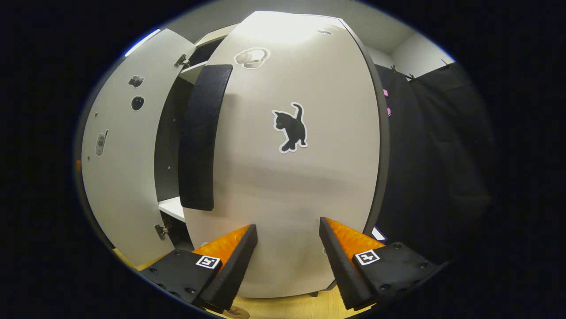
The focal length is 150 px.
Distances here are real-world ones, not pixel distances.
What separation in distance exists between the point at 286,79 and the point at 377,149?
14.7 cm

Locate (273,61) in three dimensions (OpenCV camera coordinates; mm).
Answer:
(-12, -140, 130)

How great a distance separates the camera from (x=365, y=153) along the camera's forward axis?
149 mm

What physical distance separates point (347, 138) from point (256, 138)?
0.099m

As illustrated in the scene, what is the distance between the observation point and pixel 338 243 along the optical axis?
88mm

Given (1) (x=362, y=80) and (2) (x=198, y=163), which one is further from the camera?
(1) (x=362, y=80)

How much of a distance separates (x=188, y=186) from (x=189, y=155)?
3.1 centimetres

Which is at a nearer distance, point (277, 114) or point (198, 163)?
point (198, 163)

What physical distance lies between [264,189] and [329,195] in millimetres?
71

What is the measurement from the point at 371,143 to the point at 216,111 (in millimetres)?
173

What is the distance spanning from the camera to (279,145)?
136 millimetres

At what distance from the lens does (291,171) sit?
13.9 centimetres

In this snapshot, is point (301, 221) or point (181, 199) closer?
point (181, 199)

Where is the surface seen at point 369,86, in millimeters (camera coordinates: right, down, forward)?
(125, -125, 148)

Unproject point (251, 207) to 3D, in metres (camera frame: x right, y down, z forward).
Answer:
(-0.033, 0.053, 0.138)

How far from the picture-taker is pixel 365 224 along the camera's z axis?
15.6 cm

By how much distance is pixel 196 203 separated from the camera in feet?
0.348

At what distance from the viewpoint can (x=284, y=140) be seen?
13.6cm

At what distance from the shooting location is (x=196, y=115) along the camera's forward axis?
0.325 ft

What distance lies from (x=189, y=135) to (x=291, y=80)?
123 millimetres

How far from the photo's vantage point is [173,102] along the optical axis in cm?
28.0
